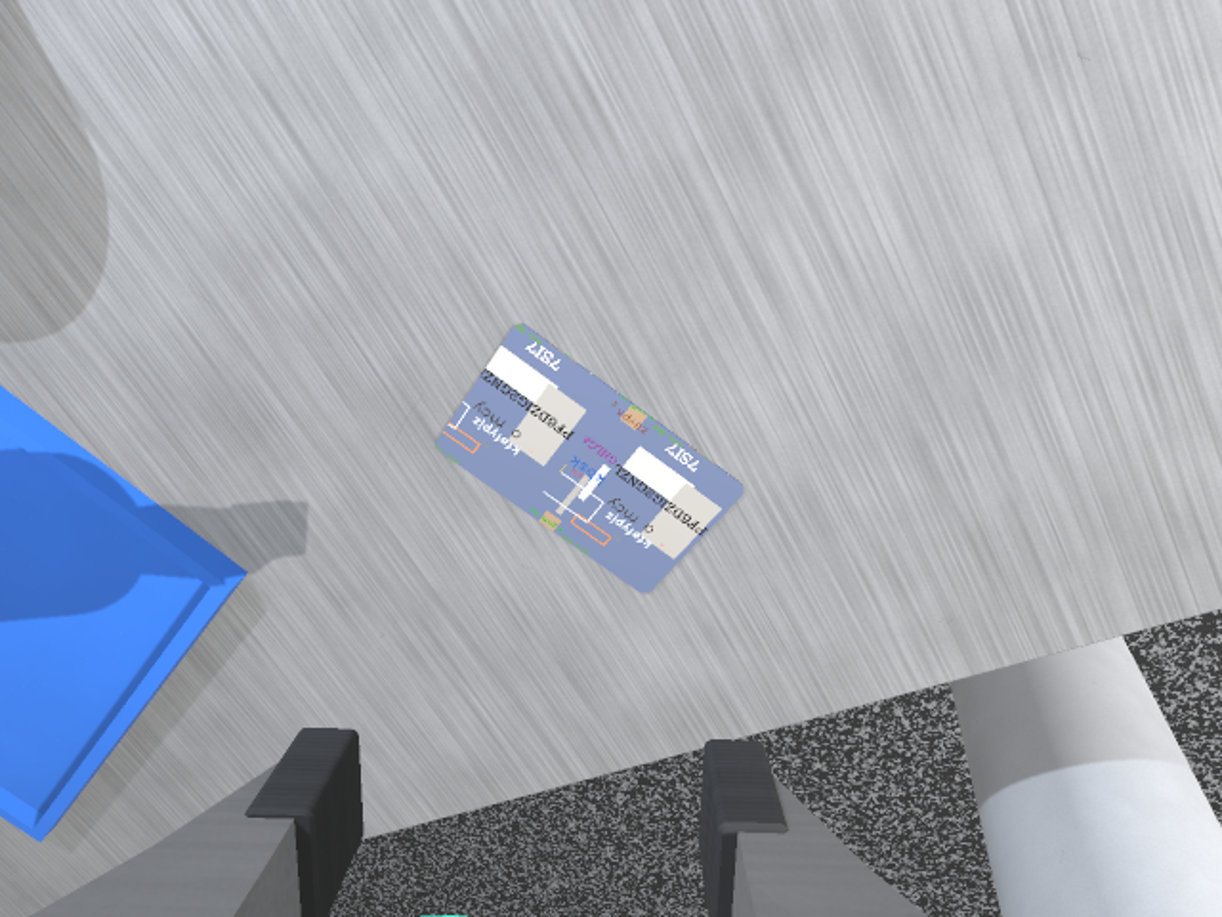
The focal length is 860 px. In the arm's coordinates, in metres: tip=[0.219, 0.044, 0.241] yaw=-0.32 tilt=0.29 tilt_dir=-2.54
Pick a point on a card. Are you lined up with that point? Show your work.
Card: at (587, 461)
Going straight down, the gripper lands at: (672, 393)
Gap right in the image ≈ -0.025 m
Gap up in the image ≈ -0.025 m
Image right, in the arm's axes = (cos(yaw), sin(yaw)) = (cos(-0.32), sin(-0.32)) = (0.949, -0.315)
Image up, in the arm's axes = (-sin(yaw), cos(yaw)) = (0.315, 0.949)
Move = gap right × image right + gap up × image up = -0.025 × (0.949, -0.315) + (-0.025) × (0.315, 0.949) = (-0.032, -0.016) m
Target = tip + move = (0.219, 0.044) + (-0.032, -0.016) = (0.187, 0.028) m
Length of the move = √((-0.032)² + (-0.016)²) = 0.036 m
Lined up (within 0.02 m)? 0.036 ≥ 0.02, so no
